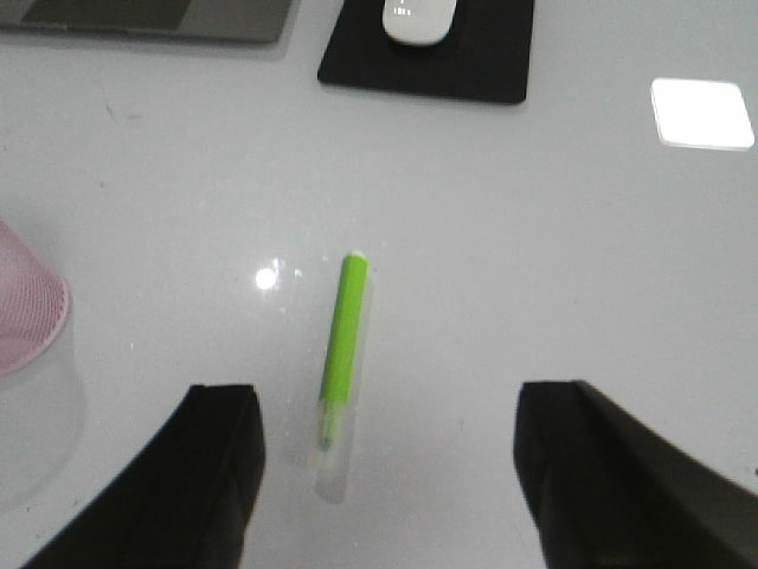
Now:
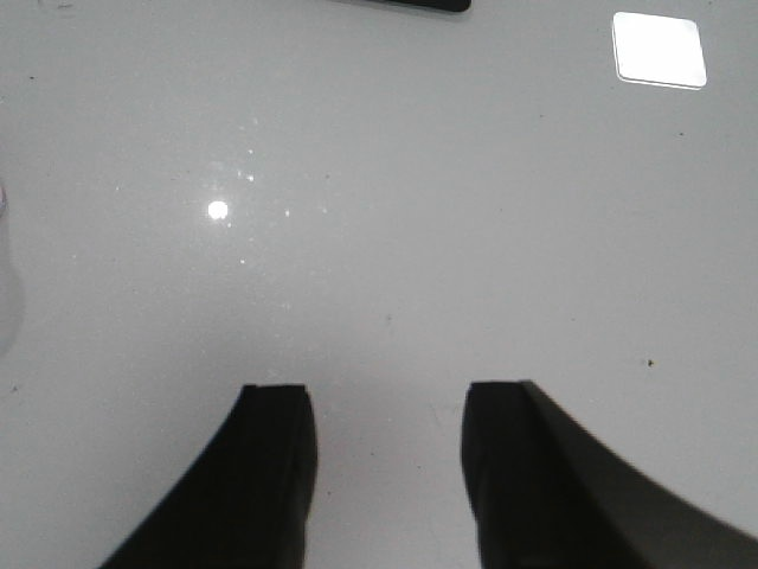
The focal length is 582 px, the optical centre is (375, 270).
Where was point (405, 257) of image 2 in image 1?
[474, 355]
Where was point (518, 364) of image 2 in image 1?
hidden
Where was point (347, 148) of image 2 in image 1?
[408, 240]
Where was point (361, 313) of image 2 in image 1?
[430, 417]
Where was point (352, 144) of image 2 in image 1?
[413, 235]
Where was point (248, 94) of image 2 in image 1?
[307, 188]
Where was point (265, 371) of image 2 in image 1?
[331, 483]
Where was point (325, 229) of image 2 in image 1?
[388, 325]
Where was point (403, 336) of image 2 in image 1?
[476, 442]
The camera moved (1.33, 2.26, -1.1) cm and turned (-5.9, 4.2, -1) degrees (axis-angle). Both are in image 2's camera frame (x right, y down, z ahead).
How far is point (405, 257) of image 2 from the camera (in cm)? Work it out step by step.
In image 1: (474, 355)
Lens distortion: small
With the camera's turn undone = (474, 355) rotated by (5.9, -4.2, 1) degrees = (429, 295)
Shift in y = 295 - 257 = 38 px
Pixels from centre = 295 - 270 = 25 px
Depth = (focal length * move down - pixels from centre * move ahead) / shift = (582 * 2.26 - 25 * (-1.1)) / 38 = (1315.32 - (-27.5)) / 38 = 1342.82 / 38 = 35.3 cm
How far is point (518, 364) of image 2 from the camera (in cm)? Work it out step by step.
In image 1: hidden, so can't triangulate
Estimated depth ~ 33.0 cm
